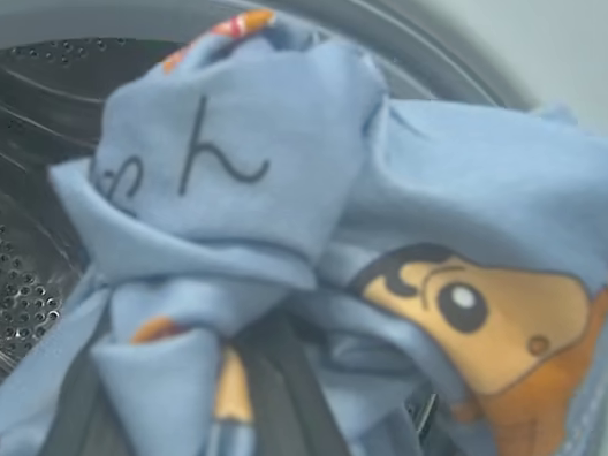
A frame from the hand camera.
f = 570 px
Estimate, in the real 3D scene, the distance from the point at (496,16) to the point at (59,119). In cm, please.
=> 40.3 cm
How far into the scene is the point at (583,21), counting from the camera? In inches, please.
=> 6.8 in
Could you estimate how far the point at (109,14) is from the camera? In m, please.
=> 0.141 m
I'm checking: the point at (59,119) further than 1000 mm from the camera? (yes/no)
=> No
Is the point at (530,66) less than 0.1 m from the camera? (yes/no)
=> No
